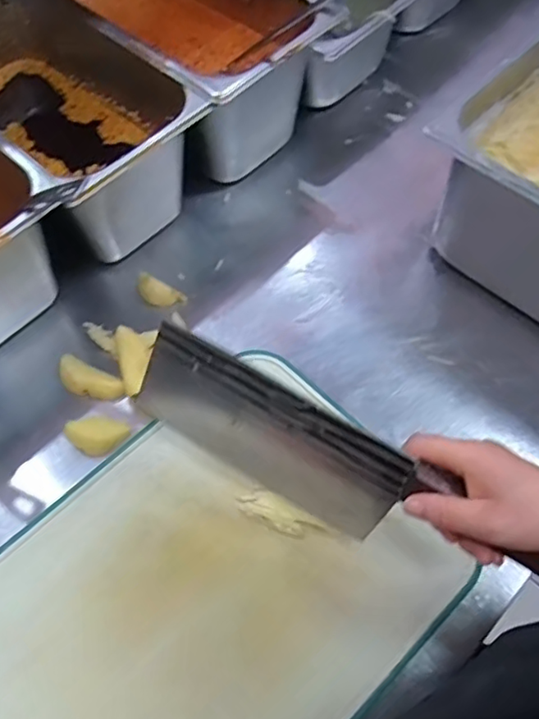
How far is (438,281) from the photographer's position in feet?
2.005

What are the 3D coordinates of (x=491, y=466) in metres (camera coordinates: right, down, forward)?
(0.134, 0.065, 0.362)

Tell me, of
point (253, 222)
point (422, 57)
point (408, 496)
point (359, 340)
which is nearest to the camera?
point (408, 496)

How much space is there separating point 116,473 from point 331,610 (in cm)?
20.4

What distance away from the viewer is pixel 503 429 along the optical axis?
53.3cm

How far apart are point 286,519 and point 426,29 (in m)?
0.653

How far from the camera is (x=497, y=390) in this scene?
1.803ft

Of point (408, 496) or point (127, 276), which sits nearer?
point (408, 496)

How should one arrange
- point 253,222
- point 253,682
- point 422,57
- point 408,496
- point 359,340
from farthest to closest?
1. point 422,57
2. point 253,222
3. point 359,340
4. point 253,682
5. point 408,496

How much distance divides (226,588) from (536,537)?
22.6cm

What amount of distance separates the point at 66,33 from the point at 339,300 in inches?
16.32

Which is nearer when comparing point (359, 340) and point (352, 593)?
point (352, 593)

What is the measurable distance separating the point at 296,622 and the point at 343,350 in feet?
0.821

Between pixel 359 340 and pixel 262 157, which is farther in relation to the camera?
pixel 262 157

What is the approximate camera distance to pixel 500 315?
0.590 m

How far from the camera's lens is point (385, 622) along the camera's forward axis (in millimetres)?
433

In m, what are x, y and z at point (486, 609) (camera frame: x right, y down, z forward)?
(0.166, 0.192, 0.452)

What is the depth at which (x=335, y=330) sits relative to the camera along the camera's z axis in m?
0.577

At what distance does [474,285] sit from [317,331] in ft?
0.540

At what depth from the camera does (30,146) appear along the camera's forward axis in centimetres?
59.6

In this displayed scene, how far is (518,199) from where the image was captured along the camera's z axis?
0.472 metres

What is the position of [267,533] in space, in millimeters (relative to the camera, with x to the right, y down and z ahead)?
(-2, 141, 464)

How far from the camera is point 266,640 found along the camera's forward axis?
0.430 metres
